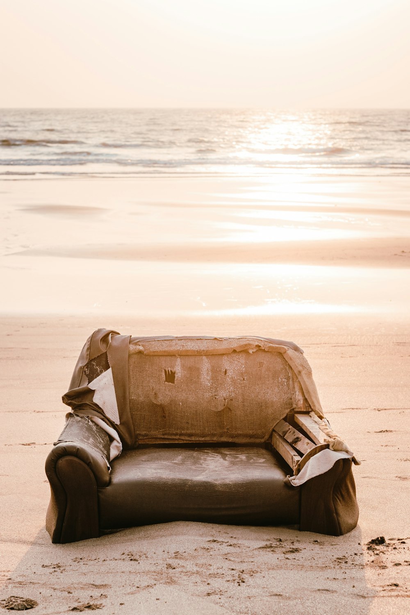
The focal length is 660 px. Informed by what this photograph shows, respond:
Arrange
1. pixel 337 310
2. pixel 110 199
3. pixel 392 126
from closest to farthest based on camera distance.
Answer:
1. pixel 337 310
2. pixel 110 199
3. pixel 392 126

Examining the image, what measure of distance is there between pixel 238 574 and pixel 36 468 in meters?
1.97

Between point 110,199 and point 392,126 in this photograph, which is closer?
point 110,199

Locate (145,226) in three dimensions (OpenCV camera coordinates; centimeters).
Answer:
(-128, -174, 1409)

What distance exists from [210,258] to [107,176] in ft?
44.6

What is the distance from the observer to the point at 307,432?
386 cm

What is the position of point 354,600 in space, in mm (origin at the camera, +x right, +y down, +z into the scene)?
(661, 1296, 2908)

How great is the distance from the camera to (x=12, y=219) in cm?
1445

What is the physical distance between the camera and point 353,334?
742 centimetres

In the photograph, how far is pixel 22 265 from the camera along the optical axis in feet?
34.7

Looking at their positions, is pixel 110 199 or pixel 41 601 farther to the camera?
pixel 110 199

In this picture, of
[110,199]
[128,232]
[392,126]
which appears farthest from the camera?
[392,126]

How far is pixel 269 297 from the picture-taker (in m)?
8.88

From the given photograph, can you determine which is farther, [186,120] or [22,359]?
[186,120]

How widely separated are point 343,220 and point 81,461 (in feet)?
41.5

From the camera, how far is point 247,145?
39.6m

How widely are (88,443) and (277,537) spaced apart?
3.77 ft

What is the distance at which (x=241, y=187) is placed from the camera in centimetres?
2045

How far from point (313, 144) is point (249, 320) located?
3416cm

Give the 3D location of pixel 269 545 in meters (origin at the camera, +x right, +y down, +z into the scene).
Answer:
(0.33, 1.22, 3.35)

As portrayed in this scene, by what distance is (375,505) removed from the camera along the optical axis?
3.96m

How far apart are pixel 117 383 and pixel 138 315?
3.81 metres

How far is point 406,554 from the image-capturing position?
11.0 ft
